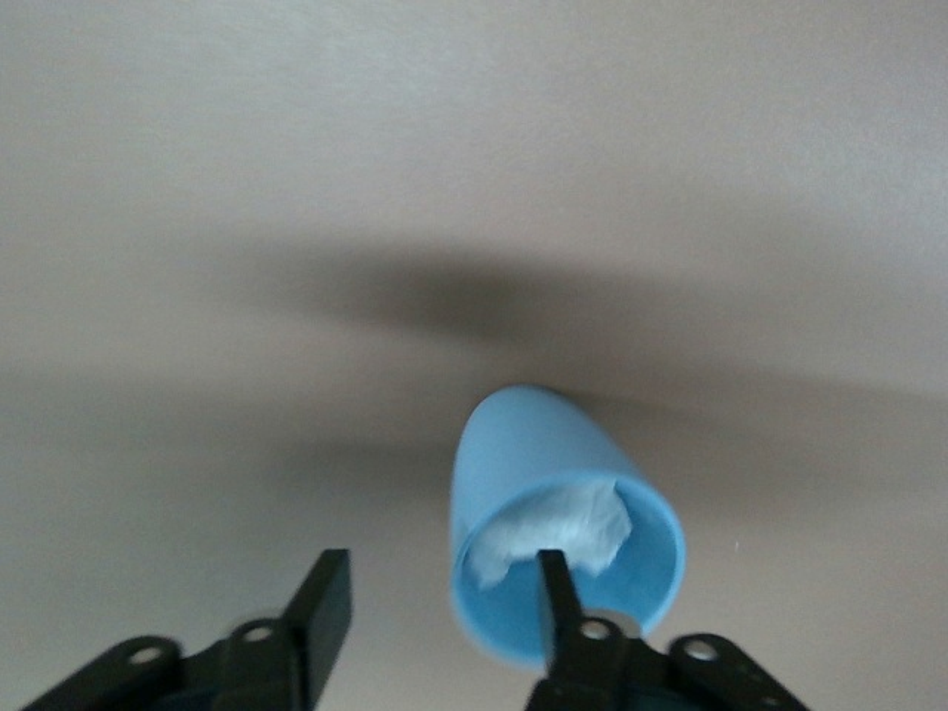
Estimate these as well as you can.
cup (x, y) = (548,519)
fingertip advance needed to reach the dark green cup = Not in this picture
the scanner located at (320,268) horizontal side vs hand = Can't see any scanner
